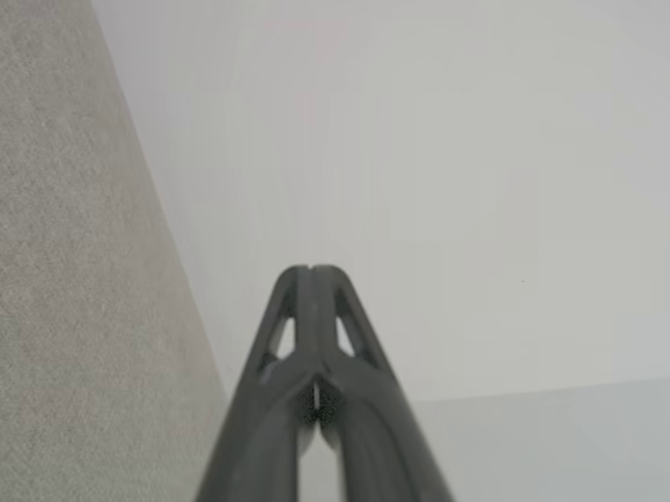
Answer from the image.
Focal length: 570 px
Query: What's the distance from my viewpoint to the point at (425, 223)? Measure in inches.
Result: About 23.6 inches.
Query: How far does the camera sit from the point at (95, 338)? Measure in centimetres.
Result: About 28.1 centimetres.
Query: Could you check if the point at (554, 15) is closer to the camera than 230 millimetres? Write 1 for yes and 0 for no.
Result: 0
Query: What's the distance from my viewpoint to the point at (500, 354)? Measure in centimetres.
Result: About 69.7 centimetres.
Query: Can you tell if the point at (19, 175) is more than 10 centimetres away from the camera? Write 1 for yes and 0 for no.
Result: 1
